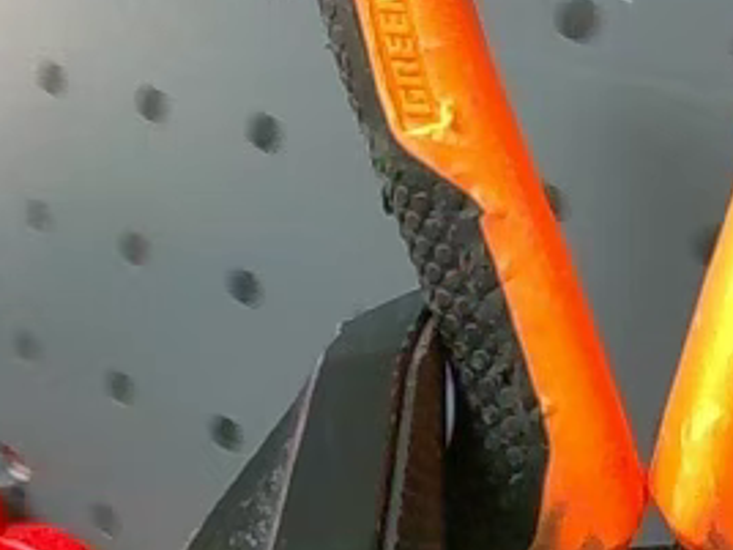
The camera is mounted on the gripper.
Q1. Tell me if the spot at pixel x=15, y=190 is farther away than the spot at pixel x=351, y=439.
A1. yes

Q2. Tell me if the spot at pixel x=231, y=6 is farther away than the spot at pixel x=45, y=247.
A2. no

Q3. Tell me if the spot at pixel x=288, y=247 is farther away than the spot at pixel x=88, y=326.
A3. no

Q4. More than 12 inches between the camera and the spot at pixel x=77, y=414?
A4. no

Q5. How far apart, point to point, are the spot at pixel x=288, y=247 and the spot at pixel x=45, y=247? Reply in plain English.
A5. The distance is about 2.0 inches.

